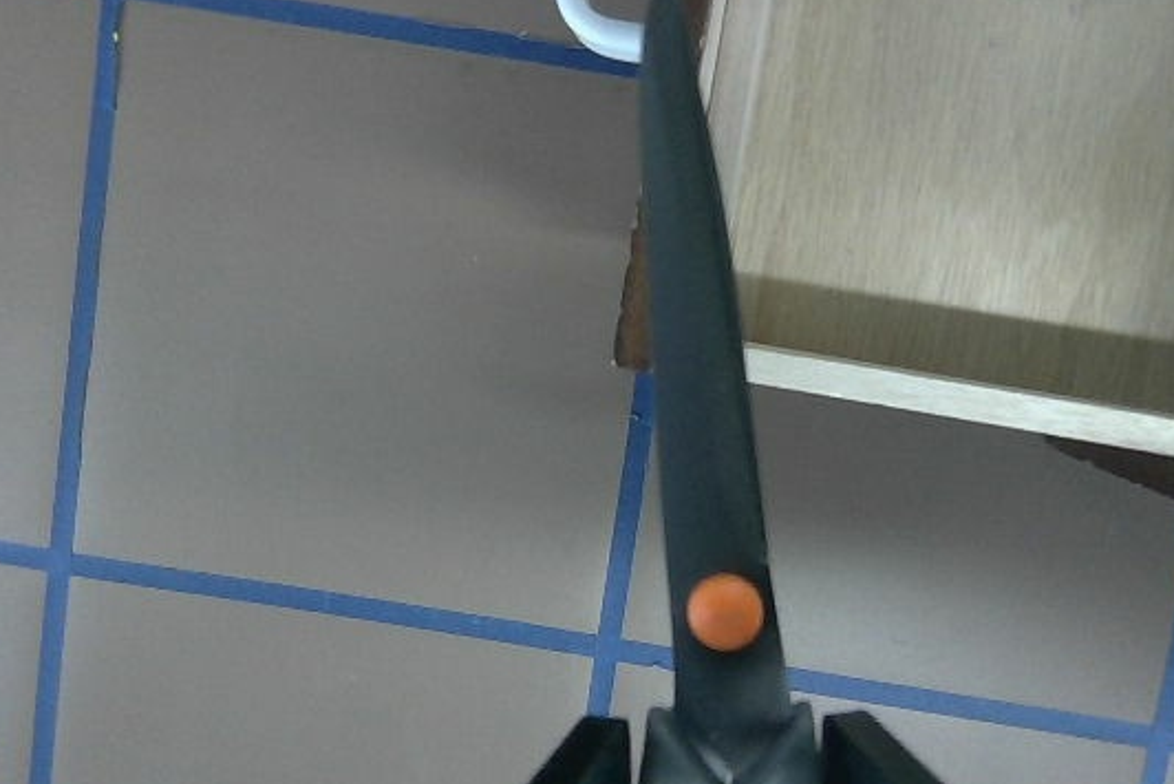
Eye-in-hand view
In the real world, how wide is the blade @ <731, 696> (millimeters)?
About 13 millimeters across.

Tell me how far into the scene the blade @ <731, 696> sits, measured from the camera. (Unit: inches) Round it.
That's 6 inches.

